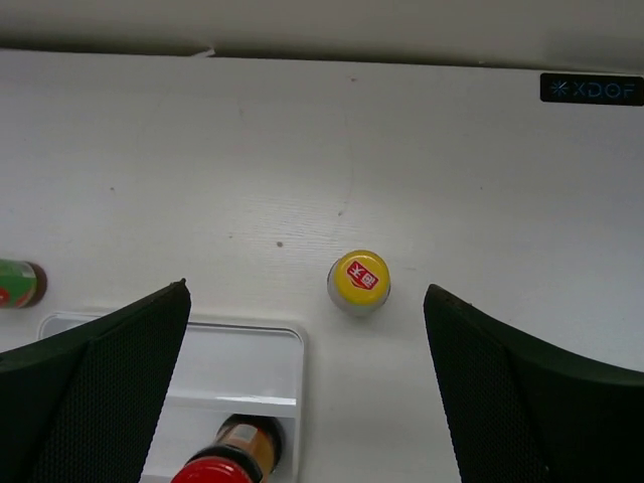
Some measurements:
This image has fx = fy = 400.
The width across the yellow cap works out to 1.3 in.
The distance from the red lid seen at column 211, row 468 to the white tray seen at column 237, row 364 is 5.6 in.
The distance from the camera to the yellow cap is 9.2 in.
